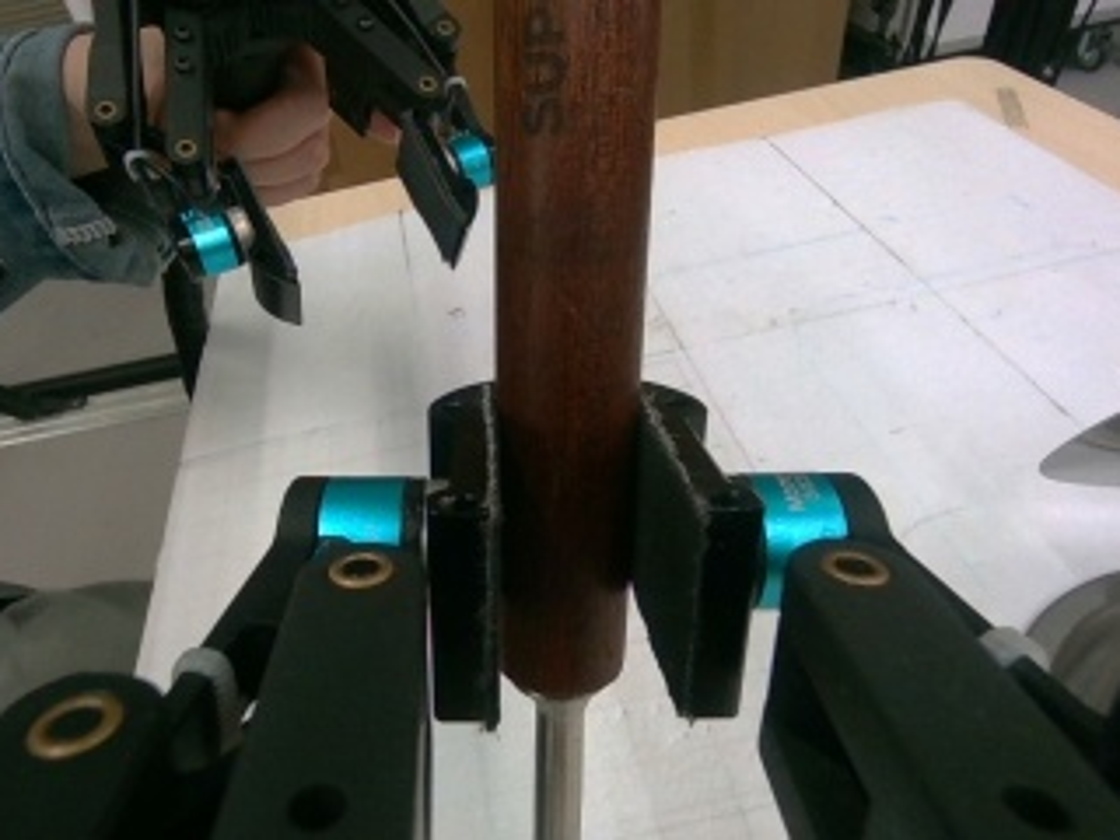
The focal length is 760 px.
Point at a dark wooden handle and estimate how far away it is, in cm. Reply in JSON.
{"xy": [572, 43], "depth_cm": 7.6}
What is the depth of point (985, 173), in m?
0.44
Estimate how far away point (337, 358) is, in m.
0.40
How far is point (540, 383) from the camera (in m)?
0.09
